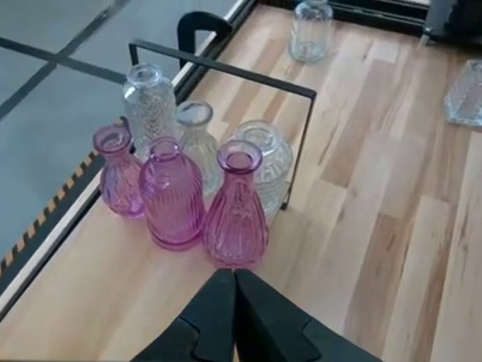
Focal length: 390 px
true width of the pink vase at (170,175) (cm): 5.6
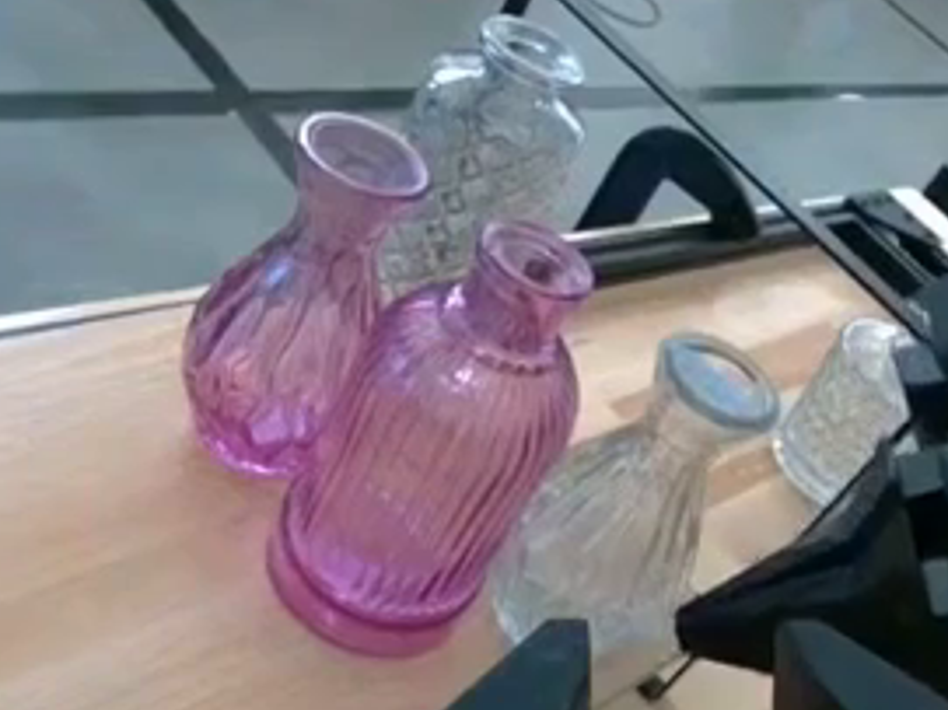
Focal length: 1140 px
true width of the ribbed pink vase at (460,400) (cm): 5.8
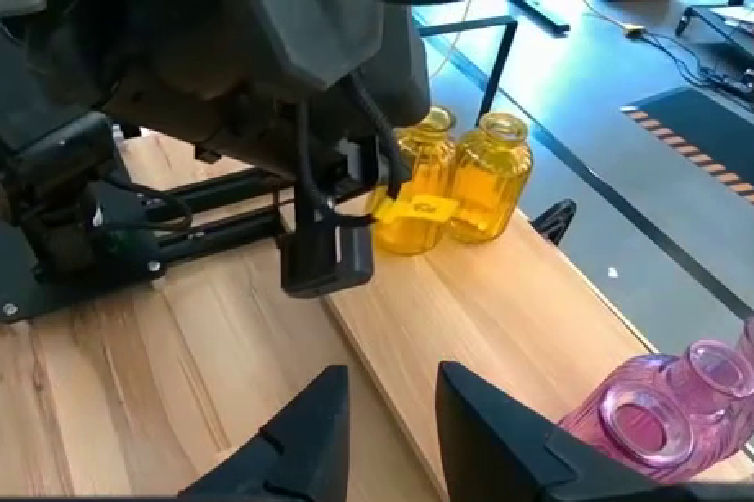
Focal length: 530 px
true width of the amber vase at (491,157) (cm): 5.2
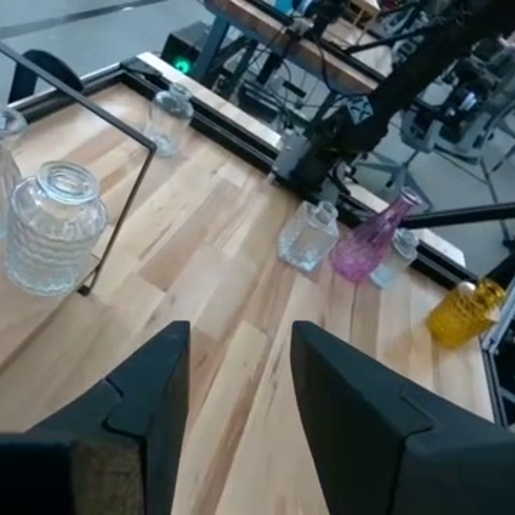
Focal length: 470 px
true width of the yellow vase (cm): 7.1
